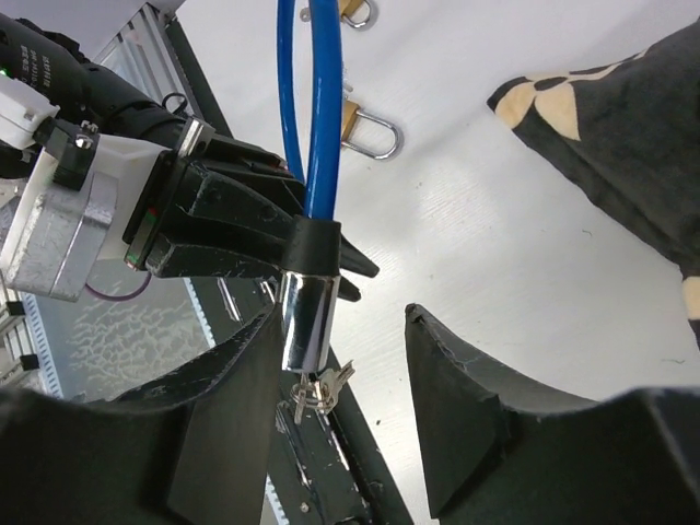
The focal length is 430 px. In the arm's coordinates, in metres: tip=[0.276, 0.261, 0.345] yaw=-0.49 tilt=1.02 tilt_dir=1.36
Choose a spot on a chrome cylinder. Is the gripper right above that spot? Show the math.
Chrome cylinder: at (307, 295)
Going straight down, the gripper lands at: (474, 301)
Error right in the image ≈ -0.015 m
Error up in the image ≈ 0.005 m
Image right, in the arm's axes = (cos(yaw), sin(yaw)) = (cos(-0.49), sin(-0.49)) = (0.882, -0.471)
Image up, in the arm's axes = (-sin(yaw), cos(yaw)) = (0.471, 0.882)
Move = error right × image right + error up × image up = -0.015 × (0.882, -0.471) + 0.005 × (0.471, 0.882) = (-0.011, 0.011) m
New position = tip + move = (0.276, 0.261) + (-0.011, 0.011) = (0.265, 0.272) m
Distance to move = √((-0.011)² + 0.011²) = 0.016 m
Lined up (within 0.02 m)? 0.016 < 0.02, so yes
